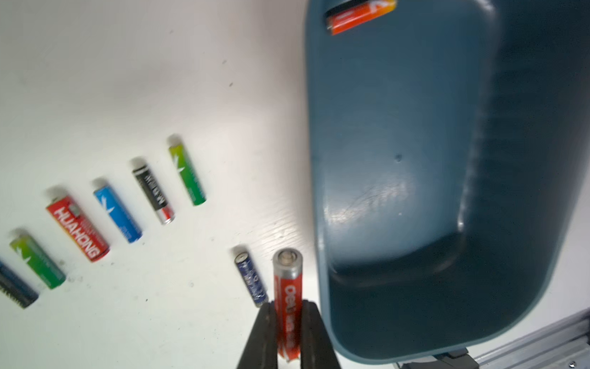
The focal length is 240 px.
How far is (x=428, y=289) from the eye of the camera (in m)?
0.214

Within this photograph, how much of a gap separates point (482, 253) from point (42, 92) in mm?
341

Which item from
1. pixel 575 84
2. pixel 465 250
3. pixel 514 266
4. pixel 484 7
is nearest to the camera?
pixel 575 84

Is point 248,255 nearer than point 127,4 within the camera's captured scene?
No

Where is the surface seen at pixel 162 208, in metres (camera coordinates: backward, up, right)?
(-0.174, -0.016, -0.096)

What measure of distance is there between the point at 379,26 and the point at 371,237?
0.154 m

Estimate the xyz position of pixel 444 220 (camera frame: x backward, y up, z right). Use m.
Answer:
(-0.218, -0.030, 0.135)

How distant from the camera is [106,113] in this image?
0.513 feet

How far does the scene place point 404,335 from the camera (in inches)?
7.44

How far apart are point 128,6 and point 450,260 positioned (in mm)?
307

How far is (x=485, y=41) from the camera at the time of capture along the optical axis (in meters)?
0.170

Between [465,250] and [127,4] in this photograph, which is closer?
[127,4]

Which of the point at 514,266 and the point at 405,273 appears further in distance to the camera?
the point at 405,273

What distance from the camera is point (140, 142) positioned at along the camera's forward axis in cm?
16.5

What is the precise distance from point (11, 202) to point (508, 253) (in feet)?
1.202

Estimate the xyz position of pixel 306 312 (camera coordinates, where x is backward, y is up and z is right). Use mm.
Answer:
(-85, -42, 4)

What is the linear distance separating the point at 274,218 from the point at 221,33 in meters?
0.130

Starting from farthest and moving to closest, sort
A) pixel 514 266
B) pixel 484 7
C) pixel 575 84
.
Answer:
pixel 514 266
pixel 484 7
pixel 575 84

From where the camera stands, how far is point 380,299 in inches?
8.38

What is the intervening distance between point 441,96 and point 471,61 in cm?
3.0

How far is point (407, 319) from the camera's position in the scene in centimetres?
19.8

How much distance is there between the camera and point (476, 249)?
0.210 metres

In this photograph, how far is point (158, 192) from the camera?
0.172 meters
